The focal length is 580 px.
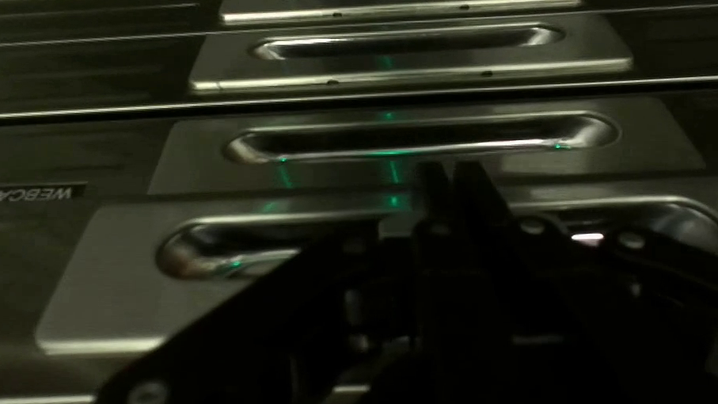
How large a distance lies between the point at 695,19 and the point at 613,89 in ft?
0.280

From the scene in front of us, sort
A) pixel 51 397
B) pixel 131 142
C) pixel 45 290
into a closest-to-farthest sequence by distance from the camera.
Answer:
pixel 51 397, pixel 45 290, pixel 131 142

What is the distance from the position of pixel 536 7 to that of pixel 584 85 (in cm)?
8.6

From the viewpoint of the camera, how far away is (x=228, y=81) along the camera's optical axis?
0.875ft

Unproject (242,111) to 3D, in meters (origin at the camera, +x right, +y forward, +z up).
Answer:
(-0.053, 0.262, 0.041)

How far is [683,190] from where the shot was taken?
19.2 cm

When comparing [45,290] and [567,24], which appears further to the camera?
[567,24]

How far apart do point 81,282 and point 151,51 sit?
6.52 inches

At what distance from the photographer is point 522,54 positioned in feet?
0.881

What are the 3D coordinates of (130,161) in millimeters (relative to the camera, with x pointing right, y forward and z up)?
(-92, 234, 17)

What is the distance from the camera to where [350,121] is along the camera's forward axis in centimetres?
24.9

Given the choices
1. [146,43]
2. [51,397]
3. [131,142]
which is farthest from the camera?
[146,43]

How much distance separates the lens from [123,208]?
0.199 meters

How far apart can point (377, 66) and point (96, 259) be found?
149 millimetres

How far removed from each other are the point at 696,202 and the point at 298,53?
0.641 ft

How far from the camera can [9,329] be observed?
17.8 centimetres

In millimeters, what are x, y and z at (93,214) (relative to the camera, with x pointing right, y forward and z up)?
(-96, 212, -4)

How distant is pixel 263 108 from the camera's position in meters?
0.261

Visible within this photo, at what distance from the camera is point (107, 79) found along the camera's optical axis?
0.936 ft

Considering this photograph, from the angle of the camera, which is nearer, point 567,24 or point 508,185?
point 508,185

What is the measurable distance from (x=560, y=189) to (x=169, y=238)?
132 millimetres

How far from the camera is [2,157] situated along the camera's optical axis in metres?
0.242

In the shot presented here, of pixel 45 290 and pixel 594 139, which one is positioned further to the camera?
pixel 594 139
